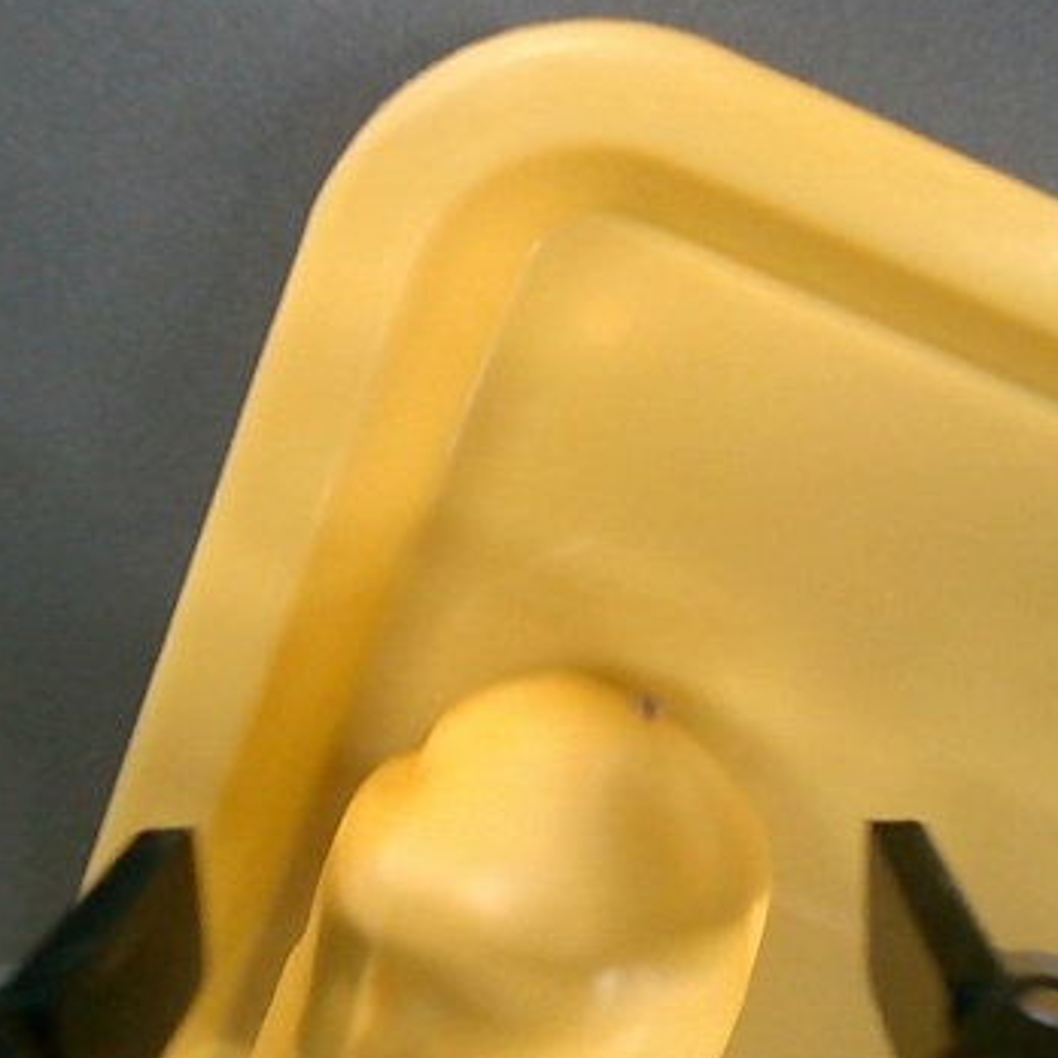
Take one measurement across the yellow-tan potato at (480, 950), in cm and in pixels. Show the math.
True span ~ 5.9 cm
Edge pixels: (318, 887), (726, 1047)
Apparent span = sqrt((726 - 318)**2 + (1047 - 887)**2) = 438 px
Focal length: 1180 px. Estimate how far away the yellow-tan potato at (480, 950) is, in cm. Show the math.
Depth = focal length * true span / apparent span = 1180 * 5.9 / 438 = 15.9 cm
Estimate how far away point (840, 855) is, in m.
0.187
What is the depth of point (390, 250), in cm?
14.3
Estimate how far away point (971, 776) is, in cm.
18.3
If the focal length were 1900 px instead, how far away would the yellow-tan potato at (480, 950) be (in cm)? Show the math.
Depth = focal length * true span / apparent span = 1900 * 5.9 / 438 = 25.6 cm
